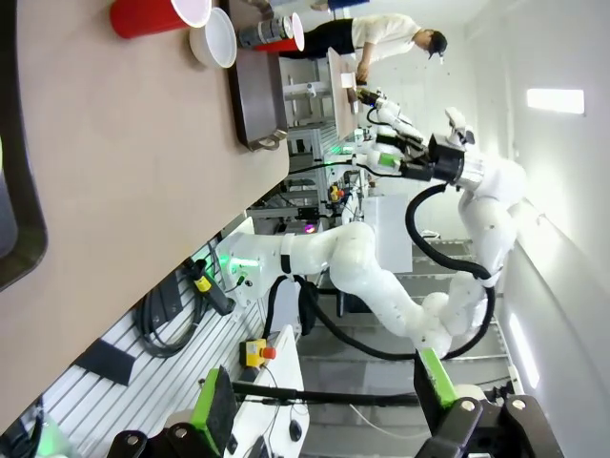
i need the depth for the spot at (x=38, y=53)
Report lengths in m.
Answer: 0.261 metres
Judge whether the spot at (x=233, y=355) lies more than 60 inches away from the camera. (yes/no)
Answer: no
